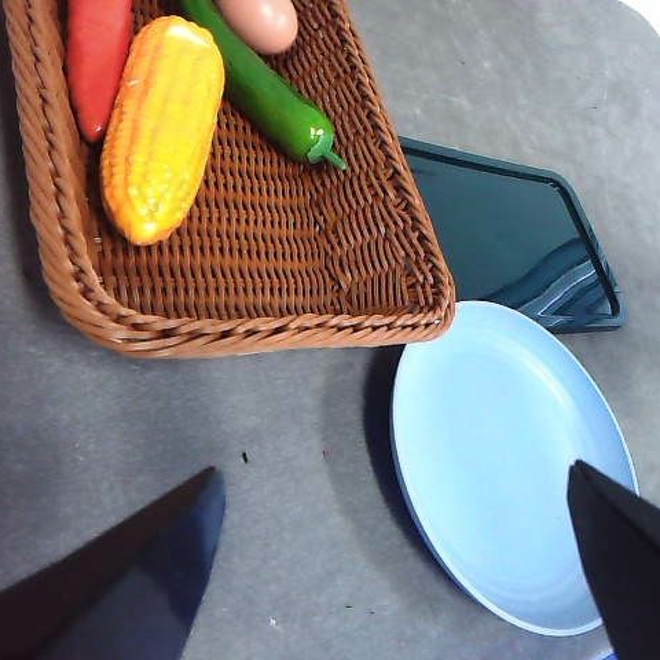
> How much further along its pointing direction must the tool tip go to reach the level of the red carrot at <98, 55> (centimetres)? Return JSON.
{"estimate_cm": 22.6}
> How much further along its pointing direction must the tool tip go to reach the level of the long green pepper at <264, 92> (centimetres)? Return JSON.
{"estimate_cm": 28.7}
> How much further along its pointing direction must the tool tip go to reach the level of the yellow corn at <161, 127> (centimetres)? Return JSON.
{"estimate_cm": 19.4}
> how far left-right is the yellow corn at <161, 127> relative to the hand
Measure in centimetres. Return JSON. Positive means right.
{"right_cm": -10.8}
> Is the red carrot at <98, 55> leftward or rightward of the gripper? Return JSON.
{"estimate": "left"}
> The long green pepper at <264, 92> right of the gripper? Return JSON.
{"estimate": false}
